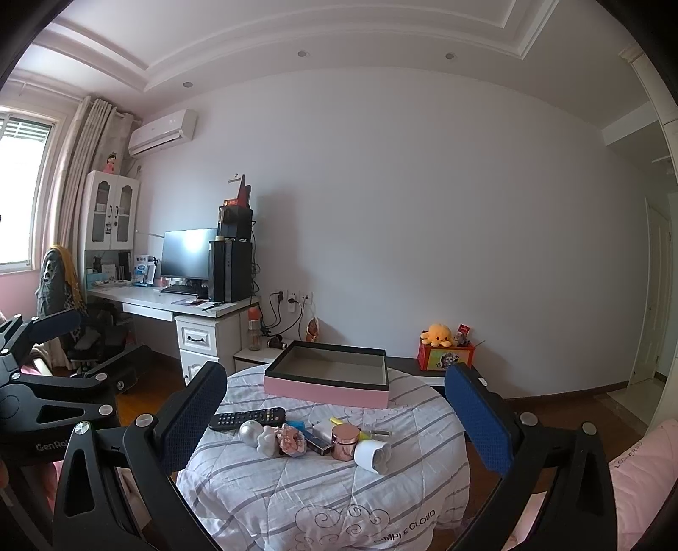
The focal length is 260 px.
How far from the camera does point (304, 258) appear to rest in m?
1.679

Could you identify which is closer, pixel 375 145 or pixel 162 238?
pixel 375 145

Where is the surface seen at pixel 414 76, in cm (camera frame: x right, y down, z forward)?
(61.2, -162.4, 142.3)

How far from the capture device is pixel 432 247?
155.1cm

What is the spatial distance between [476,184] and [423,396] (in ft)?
4.954

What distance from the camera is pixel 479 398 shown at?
82 millimetres

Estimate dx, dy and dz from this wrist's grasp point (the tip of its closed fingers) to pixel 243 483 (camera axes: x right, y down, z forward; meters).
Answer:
(-0.130, 0.241, 0.155)

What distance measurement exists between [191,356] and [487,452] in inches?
59.87

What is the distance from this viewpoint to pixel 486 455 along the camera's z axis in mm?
68

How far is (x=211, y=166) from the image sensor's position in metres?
1.742

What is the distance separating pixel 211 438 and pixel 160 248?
82.11 inches

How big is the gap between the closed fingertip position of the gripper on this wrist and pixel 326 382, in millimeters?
444

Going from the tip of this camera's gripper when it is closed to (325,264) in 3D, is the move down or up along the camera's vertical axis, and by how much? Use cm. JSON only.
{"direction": "up", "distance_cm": 20.1}

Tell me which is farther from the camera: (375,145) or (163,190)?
(163,190)

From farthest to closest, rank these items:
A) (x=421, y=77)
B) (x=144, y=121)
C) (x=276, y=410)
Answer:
(x=144, y=121) → (x=421, y=77) → (x=276, y=410)

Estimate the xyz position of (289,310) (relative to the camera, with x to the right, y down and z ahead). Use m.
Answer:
(-0.296, 0.138, 1.719)

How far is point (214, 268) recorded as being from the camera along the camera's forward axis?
1.412 meters

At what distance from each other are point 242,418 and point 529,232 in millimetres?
1949

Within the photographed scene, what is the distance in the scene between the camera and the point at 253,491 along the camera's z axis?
0.273m

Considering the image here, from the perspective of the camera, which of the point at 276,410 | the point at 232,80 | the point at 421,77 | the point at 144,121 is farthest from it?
the point at 144,121

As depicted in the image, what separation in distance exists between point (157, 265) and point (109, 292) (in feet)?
1.726

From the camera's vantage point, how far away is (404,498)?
0.271 meters

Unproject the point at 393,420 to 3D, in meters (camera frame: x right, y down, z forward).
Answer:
(0.120, 0.264, 0.475)

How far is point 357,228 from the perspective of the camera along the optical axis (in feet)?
5.287

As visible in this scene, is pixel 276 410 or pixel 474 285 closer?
pixel 276 410

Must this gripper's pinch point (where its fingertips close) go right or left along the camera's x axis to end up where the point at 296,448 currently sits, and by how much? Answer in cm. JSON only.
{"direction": "left", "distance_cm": 6.0}

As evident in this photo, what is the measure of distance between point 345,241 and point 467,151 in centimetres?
108.2
